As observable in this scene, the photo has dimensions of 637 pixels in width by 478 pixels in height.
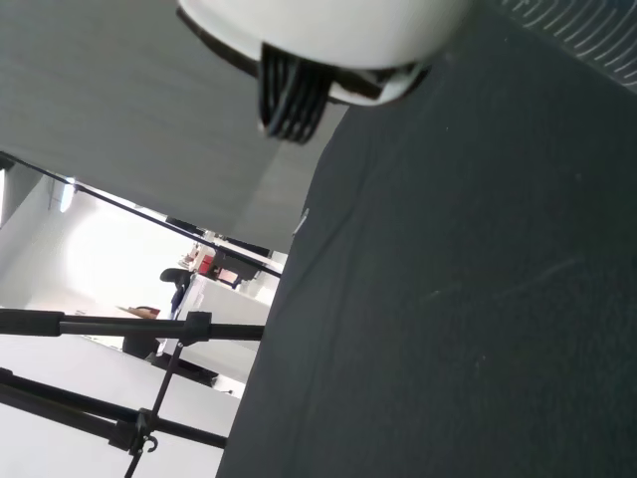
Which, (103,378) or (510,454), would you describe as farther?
(103,378)

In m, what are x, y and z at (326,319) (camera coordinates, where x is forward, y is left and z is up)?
(0.473, -0.005, -0.062)

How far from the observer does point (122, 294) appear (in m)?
6.501

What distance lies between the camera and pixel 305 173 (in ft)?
7.045

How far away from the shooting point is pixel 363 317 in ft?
1.287

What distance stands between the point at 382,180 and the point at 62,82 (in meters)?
1.681

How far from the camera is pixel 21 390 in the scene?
0.774m

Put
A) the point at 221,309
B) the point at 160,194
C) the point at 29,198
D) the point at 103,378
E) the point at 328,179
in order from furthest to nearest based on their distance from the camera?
1. the point at 29,198
2. the point at 221,309
3. the point at 160,194
4. the point at 103,378
5. the point at 328,179

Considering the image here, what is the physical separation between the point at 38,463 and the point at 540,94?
5.628ft

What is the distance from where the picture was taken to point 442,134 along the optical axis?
0.406 m

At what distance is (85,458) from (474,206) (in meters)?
1.647

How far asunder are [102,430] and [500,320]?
0.685 m

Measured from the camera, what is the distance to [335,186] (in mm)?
690

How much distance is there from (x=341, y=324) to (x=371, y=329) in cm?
6.4

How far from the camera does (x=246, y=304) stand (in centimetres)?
269.7

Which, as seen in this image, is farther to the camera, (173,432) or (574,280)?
(173,432)

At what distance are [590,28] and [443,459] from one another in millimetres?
162

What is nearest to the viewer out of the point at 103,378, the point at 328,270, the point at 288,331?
the point at 328,270

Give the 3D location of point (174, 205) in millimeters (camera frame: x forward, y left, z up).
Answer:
(2375, 571, 134)

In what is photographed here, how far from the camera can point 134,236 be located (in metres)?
6.675

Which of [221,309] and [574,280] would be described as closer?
[574,280]

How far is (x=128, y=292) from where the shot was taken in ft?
21.367

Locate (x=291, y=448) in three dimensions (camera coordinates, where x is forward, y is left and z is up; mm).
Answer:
(415, 20, -142)
